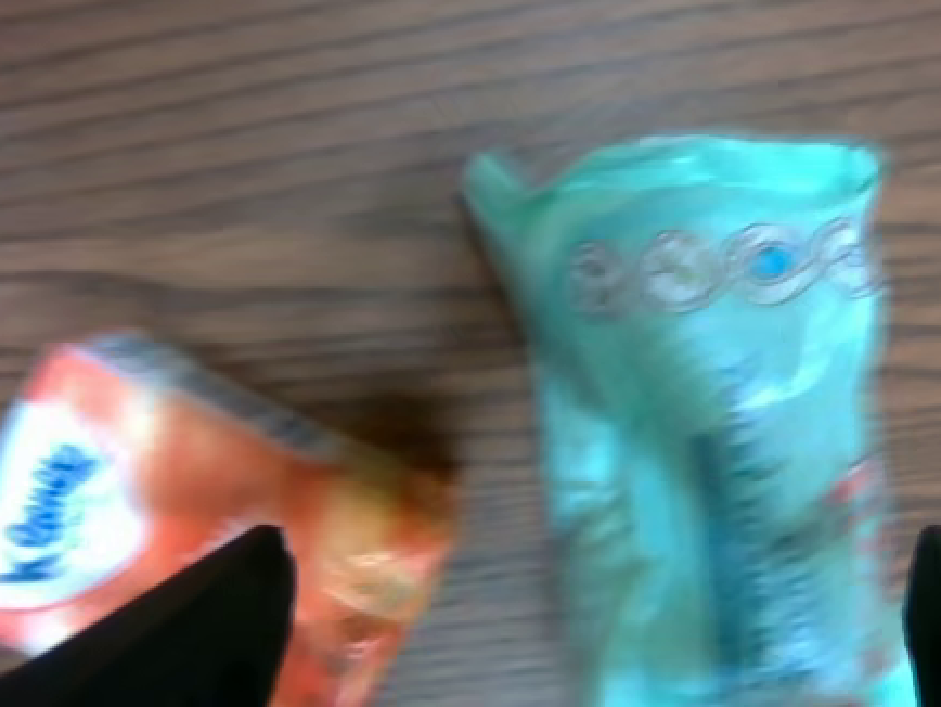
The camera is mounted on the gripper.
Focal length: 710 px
Should the camera swing left or right to bring the green packet seen at <684, 259> toward the centre of the view?
right
For someone being photographed and looking back at this camera, is the green packet seen at <684, 259> on their left or right?
left
